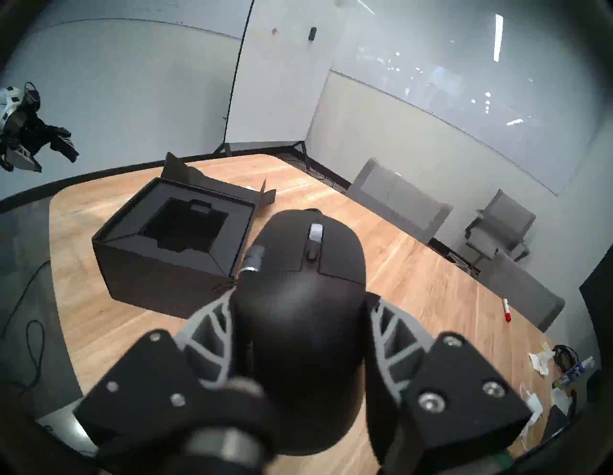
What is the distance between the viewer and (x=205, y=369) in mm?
71

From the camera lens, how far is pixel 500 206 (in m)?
1.931

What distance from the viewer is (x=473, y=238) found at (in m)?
1.890

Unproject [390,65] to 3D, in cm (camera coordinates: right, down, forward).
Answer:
(90.3, -172.5, 219.2)

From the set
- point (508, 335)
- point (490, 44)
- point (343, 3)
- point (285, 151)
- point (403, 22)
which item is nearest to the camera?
point (508, 335)

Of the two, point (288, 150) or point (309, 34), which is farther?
point (288, 150)

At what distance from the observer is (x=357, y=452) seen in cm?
32.3

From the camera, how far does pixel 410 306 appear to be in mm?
643

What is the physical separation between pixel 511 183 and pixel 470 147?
0.521 meters

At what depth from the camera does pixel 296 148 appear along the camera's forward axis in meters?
3.237

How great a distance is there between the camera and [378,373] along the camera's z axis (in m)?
0.070

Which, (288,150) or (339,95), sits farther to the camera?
(288,150)

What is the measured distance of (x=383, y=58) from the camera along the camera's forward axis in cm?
219.9

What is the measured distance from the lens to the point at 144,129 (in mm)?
1691

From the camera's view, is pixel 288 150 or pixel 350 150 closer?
pixel 350 150

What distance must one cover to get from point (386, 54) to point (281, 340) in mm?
2938

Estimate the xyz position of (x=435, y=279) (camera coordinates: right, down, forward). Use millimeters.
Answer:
(468, 168, 787)

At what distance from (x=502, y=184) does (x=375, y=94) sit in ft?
5.170

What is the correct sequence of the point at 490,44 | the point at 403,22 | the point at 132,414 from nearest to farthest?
the point at 132,414
the point at 490,44
the point at 403,22

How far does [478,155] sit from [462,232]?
2.583 ft

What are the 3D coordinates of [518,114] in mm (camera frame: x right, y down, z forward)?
(1924, -1050, 1670)

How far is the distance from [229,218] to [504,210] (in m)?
2.500

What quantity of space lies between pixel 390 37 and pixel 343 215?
2369mm
